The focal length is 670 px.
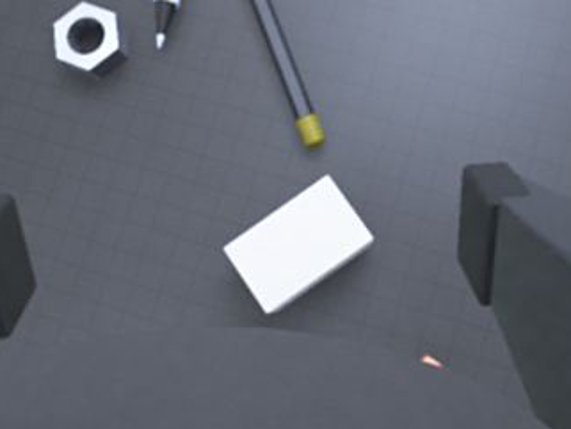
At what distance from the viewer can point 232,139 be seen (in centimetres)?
34.3

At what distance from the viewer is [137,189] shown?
346 mm

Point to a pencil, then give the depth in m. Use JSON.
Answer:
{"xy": [271, 27], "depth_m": 0.338}

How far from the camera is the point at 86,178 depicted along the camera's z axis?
34.9 centimetres

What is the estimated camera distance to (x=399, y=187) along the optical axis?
33.1 centimetres

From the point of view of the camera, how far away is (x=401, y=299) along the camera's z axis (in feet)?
1.066

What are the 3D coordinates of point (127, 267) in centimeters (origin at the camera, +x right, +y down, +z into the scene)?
(-8.0, 2.7, 34.1)

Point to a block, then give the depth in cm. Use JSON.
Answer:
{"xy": [299, 244], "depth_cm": 29.3}

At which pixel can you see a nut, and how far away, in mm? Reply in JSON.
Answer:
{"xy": [80, 29], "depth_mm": 351}

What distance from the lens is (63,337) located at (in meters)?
0.341

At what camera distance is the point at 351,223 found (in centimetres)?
29.1

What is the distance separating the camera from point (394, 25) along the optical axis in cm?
34.1
